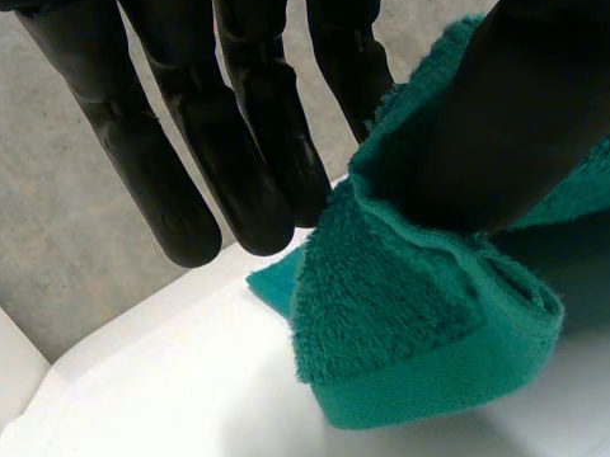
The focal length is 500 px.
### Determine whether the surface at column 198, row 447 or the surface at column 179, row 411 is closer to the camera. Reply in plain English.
Of the two, the surface at column 198, row 447 and the surface at column 179, row 411, the one nearest the camera is the surface at column 198, row 447.

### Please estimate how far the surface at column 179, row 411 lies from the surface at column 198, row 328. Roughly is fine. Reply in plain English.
Straight-line distance, the surface at column 179, row 411 to the surface at column 198, row 328: 13 cm.

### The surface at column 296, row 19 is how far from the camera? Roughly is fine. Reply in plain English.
Seen from the camera, the surface at column 296, row 19 lies at a depth of 63 cm.

